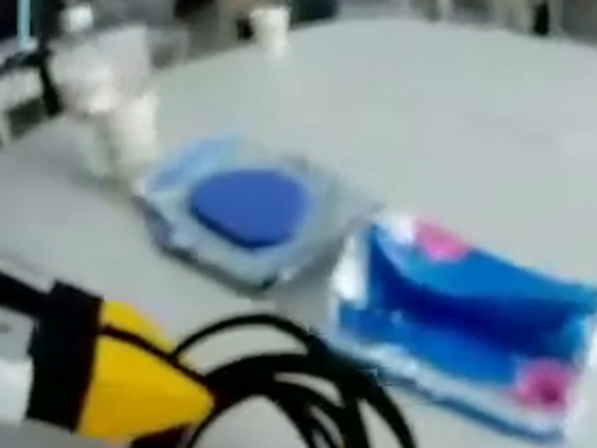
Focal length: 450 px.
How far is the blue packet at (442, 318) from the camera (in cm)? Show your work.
True span ≈ 13.4 cm
Edge pixels: (330, 277), (585, 371)
Apparent span = sqrt((585 - 330)^2 + (371 - 277)^2) = 272 px
Distance = focal length * true span / apparent span = 450 * 13.4 / 272 = 22.2 cm
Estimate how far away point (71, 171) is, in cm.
42.8
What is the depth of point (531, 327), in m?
0.204
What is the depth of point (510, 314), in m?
0.208
